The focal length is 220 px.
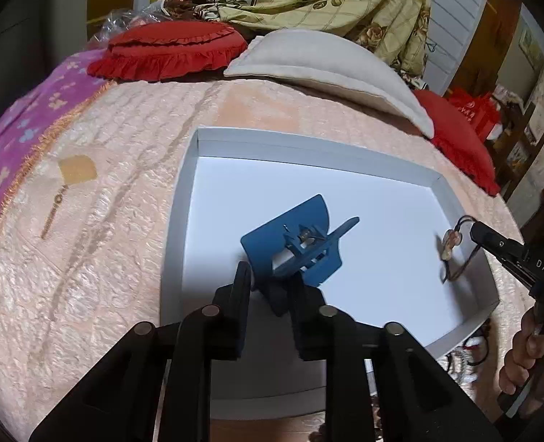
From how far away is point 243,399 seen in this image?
0.099m

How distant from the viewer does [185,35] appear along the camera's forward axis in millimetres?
272

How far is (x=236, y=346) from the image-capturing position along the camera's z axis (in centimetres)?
6.7

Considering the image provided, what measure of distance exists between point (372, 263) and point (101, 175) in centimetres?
26.1

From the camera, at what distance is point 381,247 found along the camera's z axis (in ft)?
0.611

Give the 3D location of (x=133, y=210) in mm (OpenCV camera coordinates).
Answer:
(-102, -7, 141)

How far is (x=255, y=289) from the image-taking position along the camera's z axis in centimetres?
13.6

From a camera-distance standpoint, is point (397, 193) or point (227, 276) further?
point (397, 193)

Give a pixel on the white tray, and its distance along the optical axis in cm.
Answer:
(270, 143), 20.2 cm

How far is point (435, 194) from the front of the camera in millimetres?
269

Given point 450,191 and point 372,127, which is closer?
point 450,191

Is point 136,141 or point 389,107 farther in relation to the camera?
point 389,107

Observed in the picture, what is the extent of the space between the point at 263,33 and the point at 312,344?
0.833 meters

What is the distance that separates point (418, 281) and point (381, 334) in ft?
0.477

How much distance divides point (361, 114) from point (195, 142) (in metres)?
0.326

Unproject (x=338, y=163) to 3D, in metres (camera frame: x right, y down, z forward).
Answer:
(0.073, -0.063, 0.229)

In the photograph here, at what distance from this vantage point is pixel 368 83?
32.0 centimetres

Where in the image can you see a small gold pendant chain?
[55,208]

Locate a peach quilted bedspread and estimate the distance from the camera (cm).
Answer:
(107,216), 13.7 cm

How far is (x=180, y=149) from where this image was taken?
0.610 ft
